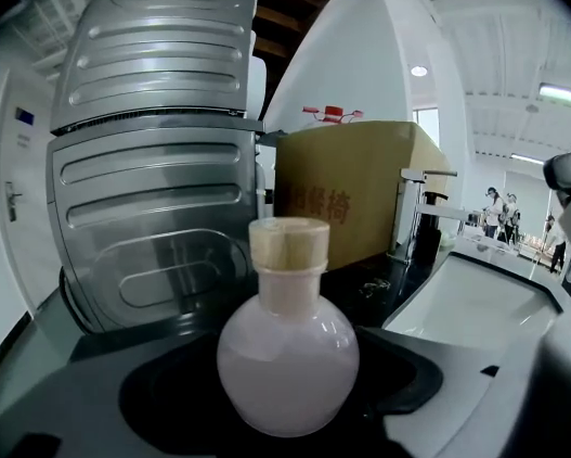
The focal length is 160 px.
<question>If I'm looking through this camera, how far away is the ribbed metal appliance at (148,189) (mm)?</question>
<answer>Estimated at 286 millimeters.</answer>
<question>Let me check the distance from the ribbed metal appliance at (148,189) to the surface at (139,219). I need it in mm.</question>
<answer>My estimate is 68 millimeters.</answer>
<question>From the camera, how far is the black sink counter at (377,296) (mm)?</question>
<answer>The black sink counter at (377,296) sits about 171 millimeters away.</answer>
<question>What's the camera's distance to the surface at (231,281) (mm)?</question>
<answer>The camera is 422 millimeters from the surface at (231,281).</answer>
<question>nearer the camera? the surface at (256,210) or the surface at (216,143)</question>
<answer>The surface at (216,143) is the nearer one.</answer>
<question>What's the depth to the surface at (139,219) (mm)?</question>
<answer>About 285 millimeters.</answer>
